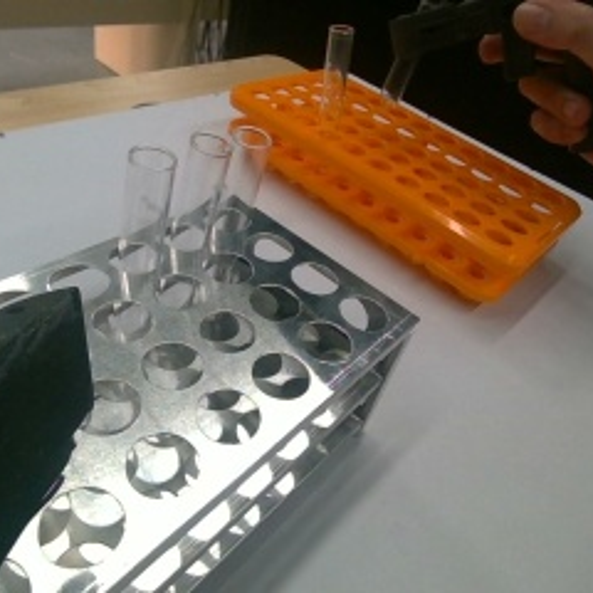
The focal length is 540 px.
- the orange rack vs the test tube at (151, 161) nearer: the test tube
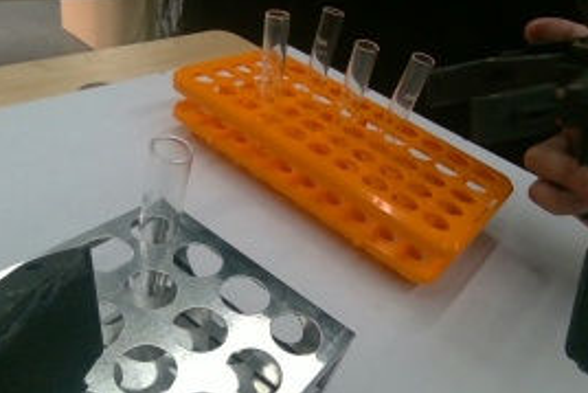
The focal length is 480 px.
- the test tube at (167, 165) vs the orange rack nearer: the test tube
